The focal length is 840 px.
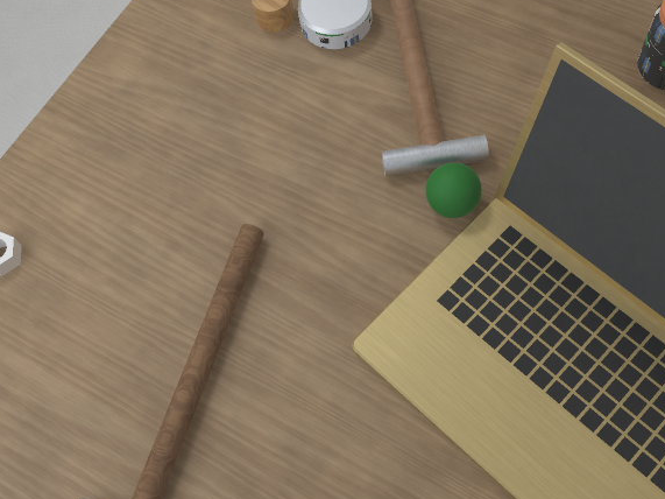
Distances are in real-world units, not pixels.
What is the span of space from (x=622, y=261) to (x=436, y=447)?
245 mm

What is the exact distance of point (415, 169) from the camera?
0.887 metres

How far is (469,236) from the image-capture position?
2.794ft

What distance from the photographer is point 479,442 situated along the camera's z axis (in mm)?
765

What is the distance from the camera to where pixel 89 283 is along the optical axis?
0.879 m

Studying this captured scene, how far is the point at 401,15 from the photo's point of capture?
0.961m

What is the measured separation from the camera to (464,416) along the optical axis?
77.6 centimetres

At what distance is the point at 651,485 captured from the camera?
73.6cm

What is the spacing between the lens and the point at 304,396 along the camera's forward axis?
31.84 inches

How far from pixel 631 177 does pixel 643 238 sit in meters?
0.062

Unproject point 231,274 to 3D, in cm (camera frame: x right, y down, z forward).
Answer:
(-10.1, 2.5, 84.1)

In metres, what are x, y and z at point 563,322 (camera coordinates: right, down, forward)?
(0.220, 0.069, 0.804)

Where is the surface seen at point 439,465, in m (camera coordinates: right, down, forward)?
(0.098, 0.197, 0.771)

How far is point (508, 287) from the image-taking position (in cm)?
82.4
